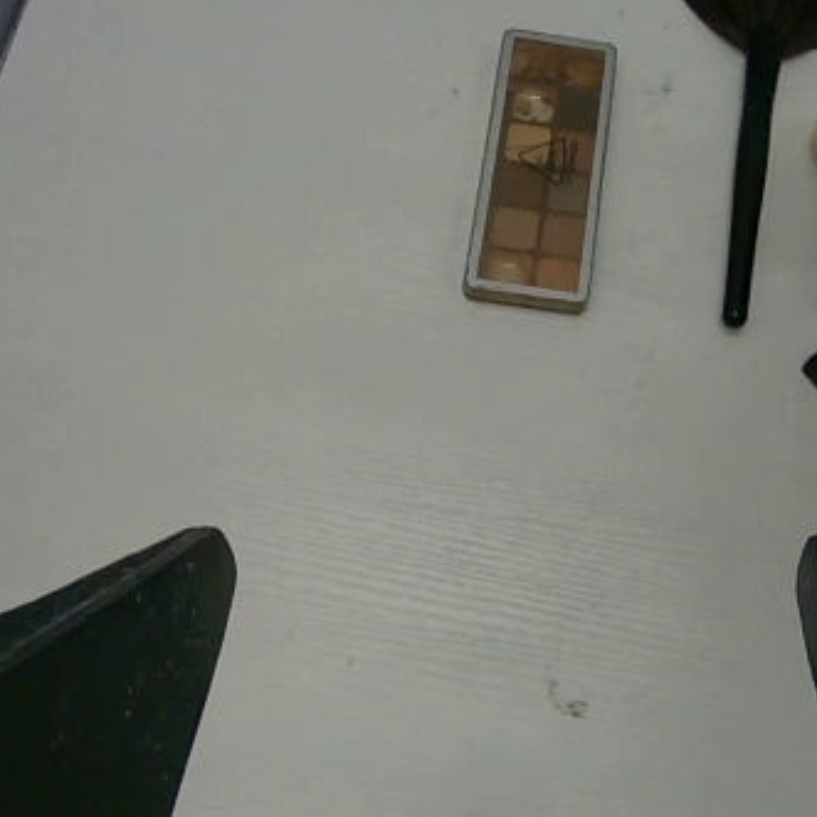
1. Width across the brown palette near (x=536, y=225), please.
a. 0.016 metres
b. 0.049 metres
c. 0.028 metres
b
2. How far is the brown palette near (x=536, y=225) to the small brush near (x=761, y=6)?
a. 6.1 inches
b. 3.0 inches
a
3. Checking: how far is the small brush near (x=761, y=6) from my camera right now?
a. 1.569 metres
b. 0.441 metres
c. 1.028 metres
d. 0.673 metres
b
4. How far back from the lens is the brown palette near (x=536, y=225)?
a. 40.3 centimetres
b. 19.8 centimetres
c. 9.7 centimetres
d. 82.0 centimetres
a
